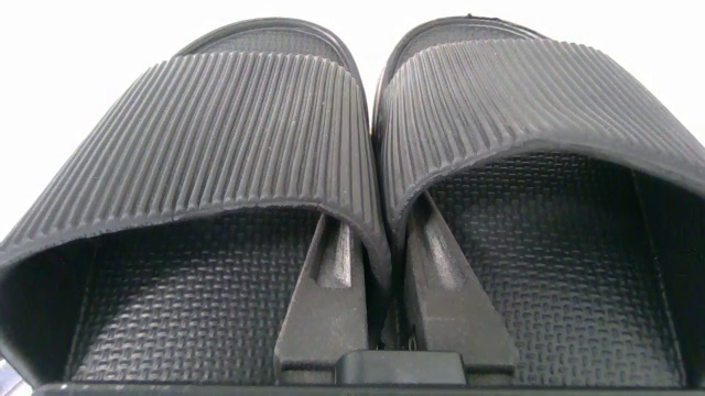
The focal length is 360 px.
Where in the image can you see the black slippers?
(364, 143)

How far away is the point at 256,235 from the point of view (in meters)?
0.104

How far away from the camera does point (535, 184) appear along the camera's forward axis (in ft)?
0.400

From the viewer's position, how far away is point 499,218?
0.370 feet

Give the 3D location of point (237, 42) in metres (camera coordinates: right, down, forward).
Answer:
(-0.052, -0.071, 0.165)

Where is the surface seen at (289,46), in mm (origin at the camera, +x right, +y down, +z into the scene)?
(-28, -69, 164)

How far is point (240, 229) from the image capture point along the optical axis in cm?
10.4

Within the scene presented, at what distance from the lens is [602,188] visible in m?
0.114

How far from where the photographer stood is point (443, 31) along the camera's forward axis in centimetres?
15.2

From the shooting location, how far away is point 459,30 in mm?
153

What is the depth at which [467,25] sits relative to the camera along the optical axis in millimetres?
154
